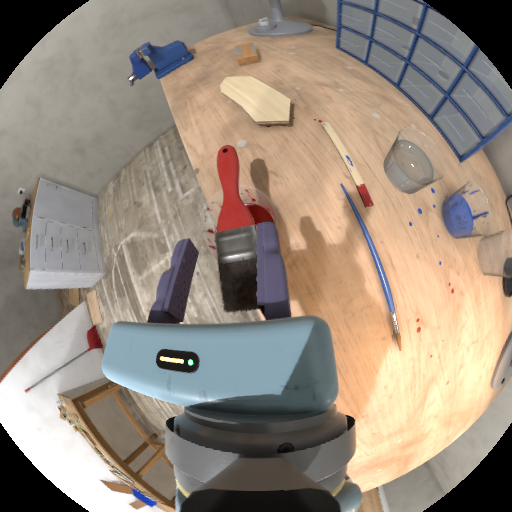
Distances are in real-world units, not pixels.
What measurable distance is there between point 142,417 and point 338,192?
260.8 cm

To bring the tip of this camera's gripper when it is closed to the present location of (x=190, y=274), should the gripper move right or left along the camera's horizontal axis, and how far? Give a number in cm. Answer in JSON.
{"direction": "left", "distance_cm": 4.4}

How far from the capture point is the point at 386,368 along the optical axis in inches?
6.54

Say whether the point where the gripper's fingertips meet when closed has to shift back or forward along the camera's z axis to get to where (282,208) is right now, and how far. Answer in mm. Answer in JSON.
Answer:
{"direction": "forward", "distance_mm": 92}

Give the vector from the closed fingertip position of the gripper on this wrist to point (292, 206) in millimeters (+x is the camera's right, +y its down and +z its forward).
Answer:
(41, -43, 90)

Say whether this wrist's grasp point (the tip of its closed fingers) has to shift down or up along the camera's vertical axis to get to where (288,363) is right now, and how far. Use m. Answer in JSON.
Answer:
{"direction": "down", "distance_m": 0.046}

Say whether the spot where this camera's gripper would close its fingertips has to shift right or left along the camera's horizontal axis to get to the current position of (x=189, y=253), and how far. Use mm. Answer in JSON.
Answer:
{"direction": "left", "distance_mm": 46}

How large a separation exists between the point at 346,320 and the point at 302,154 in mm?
213

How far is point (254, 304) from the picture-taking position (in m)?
0.138

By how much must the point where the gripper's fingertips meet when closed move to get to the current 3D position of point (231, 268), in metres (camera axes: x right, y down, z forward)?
(-0.021, 0.025, 0.025)

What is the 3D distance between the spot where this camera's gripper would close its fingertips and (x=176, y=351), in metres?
0.085

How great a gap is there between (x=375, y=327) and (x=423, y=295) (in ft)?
0.270

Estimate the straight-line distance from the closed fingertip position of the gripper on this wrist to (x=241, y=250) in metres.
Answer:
0.029

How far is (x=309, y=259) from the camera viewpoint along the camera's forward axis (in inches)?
7.87

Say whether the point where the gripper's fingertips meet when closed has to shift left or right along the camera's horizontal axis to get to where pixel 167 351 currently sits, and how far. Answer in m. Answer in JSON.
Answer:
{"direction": "left", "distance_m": 0.034}

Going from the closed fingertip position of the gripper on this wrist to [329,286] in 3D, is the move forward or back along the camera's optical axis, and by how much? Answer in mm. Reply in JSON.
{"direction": "forward", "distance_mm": 75}

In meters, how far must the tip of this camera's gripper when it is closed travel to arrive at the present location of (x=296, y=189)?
0.121

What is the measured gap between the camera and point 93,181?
1.335 meters

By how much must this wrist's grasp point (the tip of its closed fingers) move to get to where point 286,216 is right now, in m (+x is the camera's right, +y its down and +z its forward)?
(0.034, -0.031, 0.091)

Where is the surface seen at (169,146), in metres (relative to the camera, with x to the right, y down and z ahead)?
(-0.794, -1.005, 1.351)
